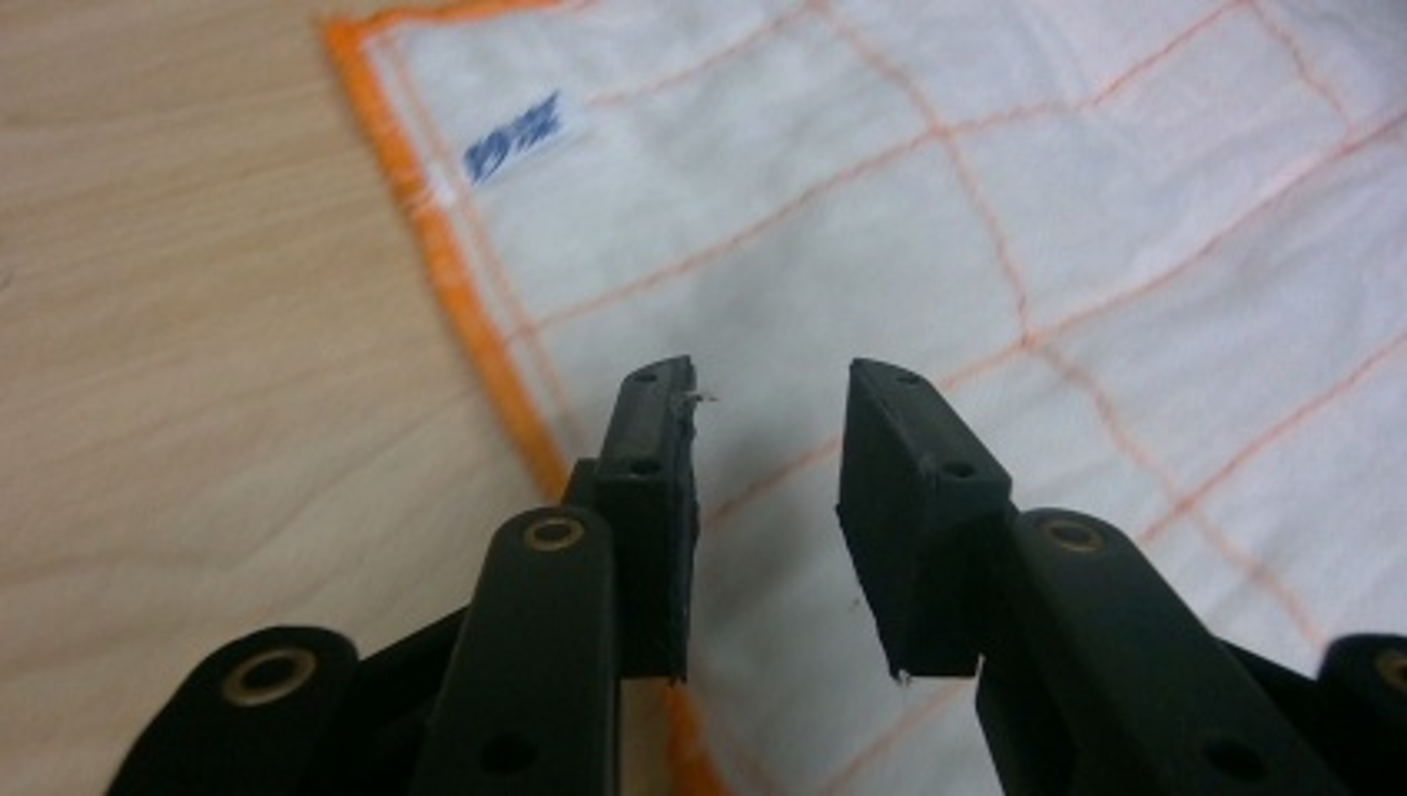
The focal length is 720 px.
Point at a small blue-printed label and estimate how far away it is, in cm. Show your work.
Location: (516, 140)
Endpoints: (465, 171), (561, 112)
Size in the image = √((561 − 465)² + (171 − 112)²) = 113 px
True size ≈ 2.5 cm
Depth = focal length × true size / size in the image = 720 × 2.5 / 113 = 15.9 cm
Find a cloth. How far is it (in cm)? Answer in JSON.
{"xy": [1046, 200], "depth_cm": 15.6}
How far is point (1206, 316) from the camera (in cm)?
14.6
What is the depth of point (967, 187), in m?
0.16
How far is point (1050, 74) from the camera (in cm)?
17.1
